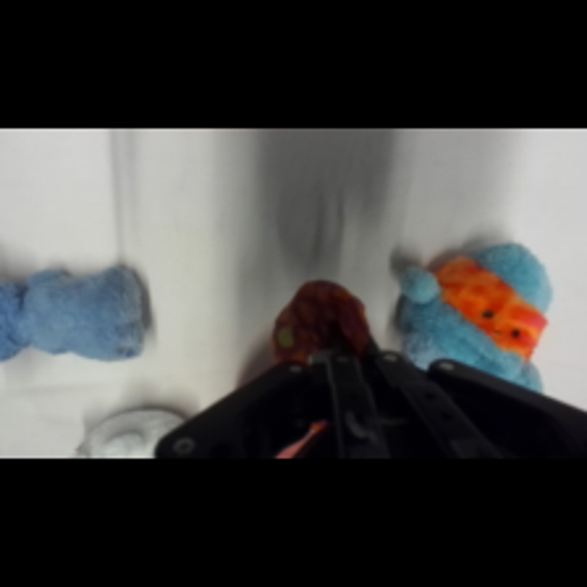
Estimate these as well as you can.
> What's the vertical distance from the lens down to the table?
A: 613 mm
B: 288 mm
B
